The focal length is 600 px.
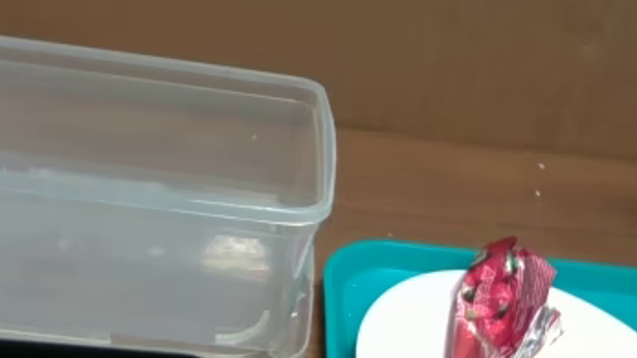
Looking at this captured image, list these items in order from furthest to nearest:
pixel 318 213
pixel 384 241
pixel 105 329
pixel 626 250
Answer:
pixel 626 250 > pixel 384 241 > pixel 105 329 > pixel 318 213

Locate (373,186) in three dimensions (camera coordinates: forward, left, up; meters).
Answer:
(0.525, -0.047, -0.007)

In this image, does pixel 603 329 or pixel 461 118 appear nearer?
pixel 603 329

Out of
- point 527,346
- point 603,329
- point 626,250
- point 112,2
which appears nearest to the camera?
point 527,346

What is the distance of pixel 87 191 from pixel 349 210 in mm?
258

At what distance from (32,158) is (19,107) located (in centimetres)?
4.2

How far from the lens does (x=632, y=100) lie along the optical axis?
640mm

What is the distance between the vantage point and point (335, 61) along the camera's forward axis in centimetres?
59.4

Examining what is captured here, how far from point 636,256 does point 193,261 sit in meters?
0.383

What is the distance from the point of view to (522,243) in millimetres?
480

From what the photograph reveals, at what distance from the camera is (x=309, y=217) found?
0.868 feet

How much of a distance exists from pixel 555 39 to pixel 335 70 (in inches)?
8.59

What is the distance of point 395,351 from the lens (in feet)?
1.073

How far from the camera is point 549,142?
65.6 cm

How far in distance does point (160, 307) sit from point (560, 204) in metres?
0.393

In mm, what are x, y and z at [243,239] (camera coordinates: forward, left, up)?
(269, 34, -28)

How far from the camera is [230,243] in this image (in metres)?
0.271

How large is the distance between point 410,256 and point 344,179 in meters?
0.131

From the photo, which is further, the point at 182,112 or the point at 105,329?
the point at 182,112

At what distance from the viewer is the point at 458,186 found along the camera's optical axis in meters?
0.551

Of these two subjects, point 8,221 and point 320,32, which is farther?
point 320,32

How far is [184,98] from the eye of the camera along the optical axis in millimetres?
417

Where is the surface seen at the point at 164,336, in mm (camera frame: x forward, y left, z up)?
(311, 82, -84)
